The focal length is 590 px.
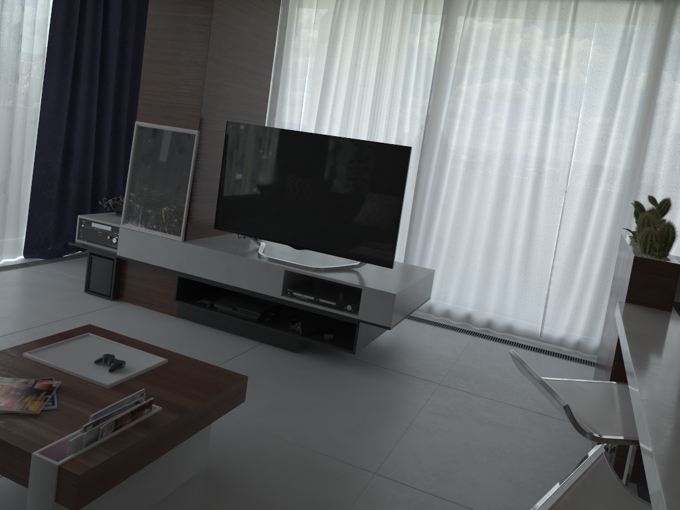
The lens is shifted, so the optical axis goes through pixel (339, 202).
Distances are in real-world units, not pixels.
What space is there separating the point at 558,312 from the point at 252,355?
2283 millimetres

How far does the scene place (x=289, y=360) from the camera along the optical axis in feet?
10.9

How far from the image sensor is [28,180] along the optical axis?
457 centimetres

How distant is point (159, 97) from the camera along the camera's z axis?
375cm

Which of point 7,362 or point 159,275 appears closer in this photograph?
point 7,362

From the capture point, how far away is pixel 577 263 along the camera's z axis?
164 inches

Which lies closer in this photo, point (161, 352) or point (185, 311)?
point (161, 352)

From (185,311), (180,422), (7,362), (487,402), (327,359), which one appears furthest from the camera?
(185,311)

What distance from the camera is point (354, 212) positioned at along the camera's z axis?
3.42 m

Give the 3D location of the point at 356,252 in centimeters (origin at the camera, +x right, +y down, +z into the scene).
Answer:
(10, 29, 343)

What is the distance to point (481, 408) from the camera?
10.0 feet

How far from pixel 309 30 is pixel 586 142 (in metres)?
2.40

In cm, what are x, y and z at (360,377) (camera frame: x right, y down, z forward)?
(11, 96, 323)

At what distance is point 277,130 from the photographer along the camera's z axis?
11.8 ft

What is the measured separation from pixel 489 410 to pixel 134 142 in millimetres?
2686

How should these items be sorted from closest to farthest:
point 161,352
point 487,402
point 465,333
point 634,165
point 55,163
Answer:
point 161,352
point 487,402
point 634,165
point 465,333
point 55,163

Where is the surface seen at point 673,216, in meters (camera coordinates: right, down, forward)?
(2.24, 0.09, 3.94)

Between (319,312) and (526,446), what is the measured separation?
1252mm

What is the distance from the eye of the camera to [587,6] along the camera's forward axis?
4100 mm

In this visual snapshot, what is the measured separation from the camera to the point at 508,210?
4404 millimetres

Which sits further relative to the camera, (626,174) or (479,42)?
(479,42)

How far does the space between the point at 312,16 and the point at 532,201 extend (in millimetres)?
2370

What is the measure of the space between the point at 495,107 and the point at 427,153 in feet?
2.02
